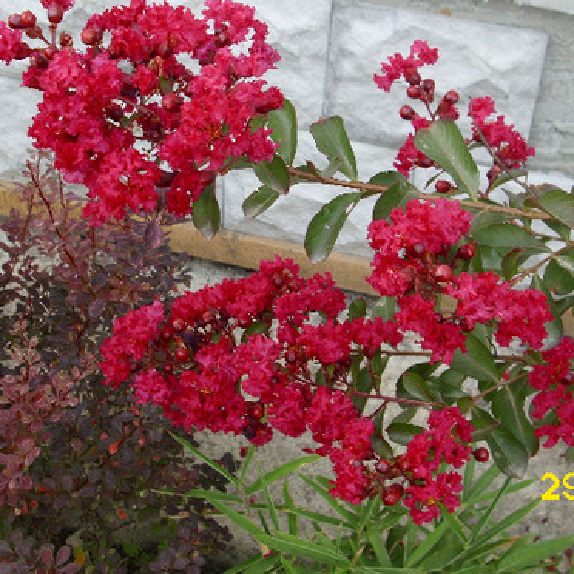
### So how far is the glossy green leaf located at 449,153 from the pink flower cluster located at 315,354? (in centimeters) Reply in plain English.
17.2 cm

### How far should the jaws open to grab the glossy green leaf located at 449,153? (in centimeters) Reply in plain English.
Looks like 2.5 cm.

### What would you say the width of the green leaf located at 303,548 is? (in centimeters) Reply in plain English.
It measures about 1.4 cm.

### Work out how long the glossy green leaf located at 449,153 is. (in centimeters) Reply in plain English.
5.8 cm end to end.

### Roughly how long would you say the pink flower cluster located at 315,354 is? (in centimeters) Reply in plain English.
Probably 31.5 cm.

